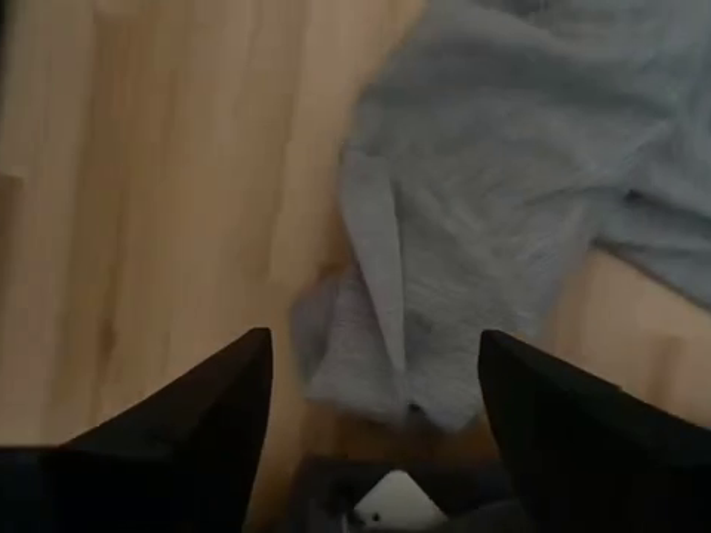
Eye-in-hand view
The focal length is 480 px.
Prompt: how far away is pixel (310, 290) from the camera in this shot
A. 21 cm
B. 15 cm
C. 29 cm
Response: A

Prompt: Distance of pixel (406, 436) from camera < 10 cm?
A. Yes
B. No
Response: B

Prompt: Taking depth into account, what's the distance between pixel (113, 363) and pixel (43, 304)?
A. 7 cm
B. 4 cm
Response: B

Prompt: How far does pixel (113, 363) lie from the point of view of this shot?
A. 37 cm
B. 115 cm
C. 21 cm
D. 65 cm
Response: C

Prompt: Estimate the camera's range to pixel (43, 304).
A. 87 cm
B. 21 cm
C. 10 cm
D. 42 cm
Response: B

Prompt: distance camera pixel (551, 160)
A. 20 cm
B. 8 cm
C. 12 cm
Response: A

